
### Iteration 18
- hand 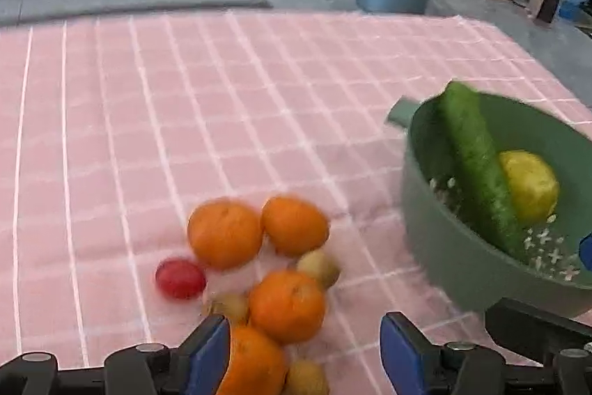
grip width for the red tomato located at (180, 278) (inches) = 1.2

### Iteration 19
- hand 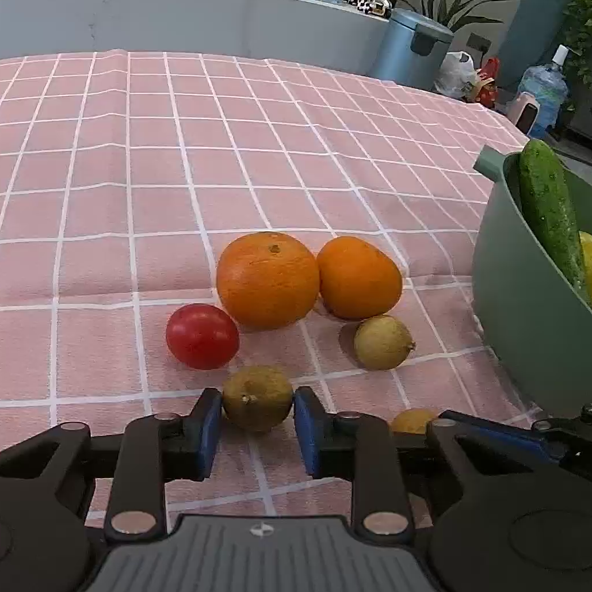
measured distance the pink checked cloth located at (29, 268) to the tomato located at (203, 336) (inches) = 3.9
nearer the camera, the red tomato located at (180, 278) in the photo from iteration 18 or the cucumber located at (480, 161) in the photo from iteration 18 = red tomato
